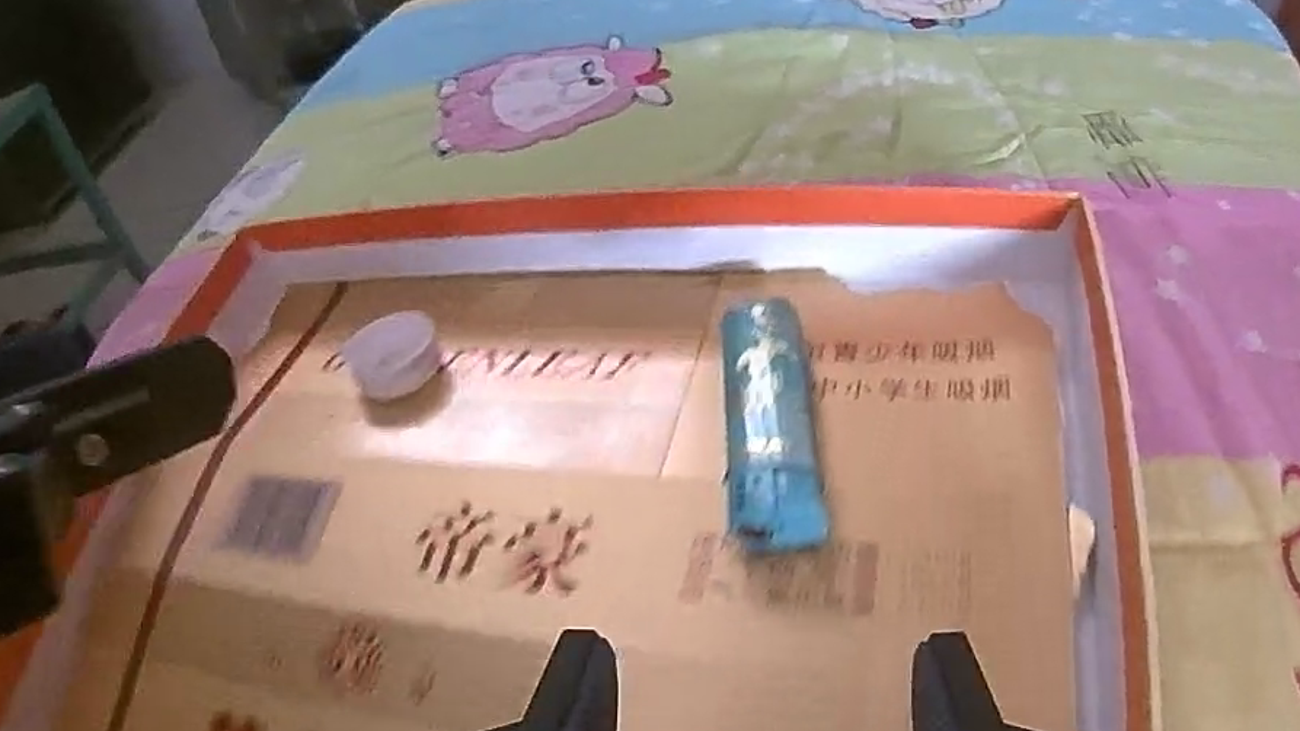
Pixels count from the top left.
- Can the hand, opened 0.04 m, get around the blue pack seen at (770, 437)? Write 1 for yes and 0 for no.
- 1
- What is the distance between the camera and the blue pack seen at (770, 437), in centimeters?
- Maybe 21.9 cm.
